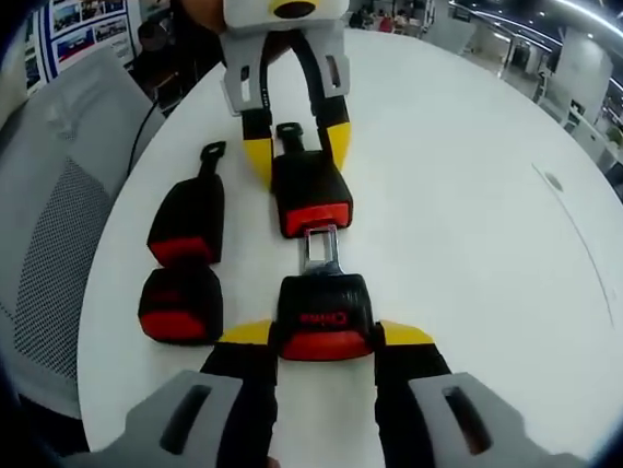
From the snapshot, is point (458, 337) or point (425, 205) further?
point (425, 205)

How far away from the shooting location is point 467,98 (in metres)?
0.312

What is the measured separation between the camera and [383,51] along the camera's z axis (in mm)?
484

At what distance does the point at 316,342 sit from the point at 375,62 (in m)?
0.550

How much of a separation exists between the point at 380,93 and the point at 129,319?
1.367 ft

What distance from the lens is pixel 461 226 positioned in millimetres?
170

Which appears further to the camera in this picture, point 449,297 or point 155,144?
point 155,144

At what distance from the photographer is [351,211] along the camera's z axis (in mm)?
157

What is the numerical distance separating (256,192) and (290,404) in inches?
6.68

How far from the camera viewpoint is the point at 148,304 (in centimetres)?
10.6

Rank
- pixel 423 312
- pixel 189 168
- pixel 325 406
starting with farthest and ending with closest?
pixel 189 168 > pixel 423 312 > pixel 325 406

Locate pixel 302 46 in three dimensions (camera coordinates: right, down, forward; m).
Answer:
(-0.008, -0.140, 0.132)

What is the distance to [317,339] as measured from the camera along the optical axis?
0.109 metres

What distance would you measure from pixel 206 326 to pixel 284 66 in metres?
0.513

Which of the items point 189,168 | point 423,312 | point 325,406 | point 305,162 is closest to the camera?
point 325,406

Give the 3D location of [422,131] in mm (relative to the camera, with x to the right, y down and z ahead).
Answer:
(137, -126, 244)

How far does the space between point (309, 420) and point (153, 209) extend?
0.737 ft

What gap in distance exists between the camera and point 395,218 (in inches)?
6.98

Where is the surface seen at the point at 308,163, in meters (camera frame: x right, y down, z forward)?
(-0.002, -0.055, 0.175)

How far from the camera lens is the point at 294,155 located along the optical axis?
0.183 metres

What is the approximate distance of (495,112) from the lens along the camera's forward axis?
29.1 cm

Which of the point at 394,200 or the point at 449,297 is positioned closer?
the point at 449,297

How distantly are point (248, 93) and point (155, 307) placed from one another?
0.155m
